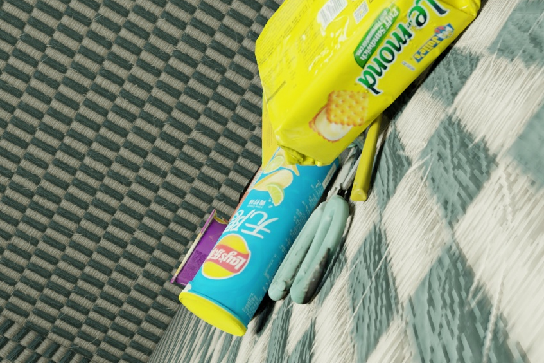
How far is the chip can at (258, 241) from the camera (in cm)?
60.3
